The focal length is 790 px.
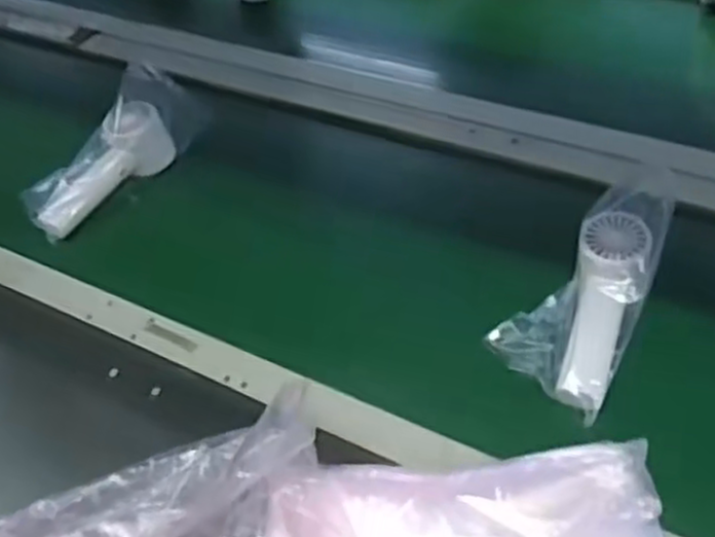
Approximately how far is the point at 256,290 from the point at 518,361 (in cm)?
46.8

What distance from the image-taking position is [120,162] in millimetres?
805

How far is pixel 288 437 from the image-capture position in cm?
50.6

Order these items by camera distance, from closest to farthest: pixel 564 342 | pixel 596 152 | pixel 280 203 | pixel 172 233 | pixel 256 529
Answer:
pixel 256 529 < pixel 564 342 < pixel 596 152 < pixel 172 233 < pixel 280 203

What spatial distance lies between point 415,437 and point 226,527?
0.138 m

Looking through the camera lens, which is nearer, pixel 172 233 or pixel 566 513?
pixel 566 513

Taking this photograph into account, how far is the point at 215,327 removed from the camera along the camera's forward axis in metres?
0.983

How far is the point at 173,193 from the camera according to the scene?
87.9cm

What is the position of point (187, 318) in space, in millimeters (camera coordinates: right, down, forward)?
(-201, 59, 956)

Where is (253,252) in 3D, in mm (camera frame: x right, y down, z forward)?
(-127, -20, 979)

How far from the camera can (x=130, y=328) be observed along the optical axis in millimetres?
683

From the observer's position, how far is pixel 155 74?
79.8 centimetres

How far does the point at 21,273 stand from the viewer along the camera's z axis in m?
0.782

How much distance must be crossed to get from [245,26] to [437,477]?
0.801m

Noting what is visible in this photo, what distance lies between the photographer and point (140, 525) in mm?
544

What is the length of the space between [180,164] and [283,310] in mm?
244

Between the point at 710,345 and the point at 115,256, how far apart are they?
608 millimetres

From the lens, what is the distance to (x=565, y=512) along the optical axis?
18.92 inches

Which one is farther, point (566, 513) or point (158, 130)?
point (158, 130)

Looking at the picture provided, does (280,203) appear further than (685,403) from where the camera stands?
Yes

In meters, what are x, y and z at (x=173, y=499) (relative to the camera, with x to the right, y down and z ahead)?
(-0.123, 0.154, 0.543)

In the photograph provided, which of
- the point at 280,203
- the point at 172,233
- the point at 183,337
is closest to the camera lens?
the point at 183,337
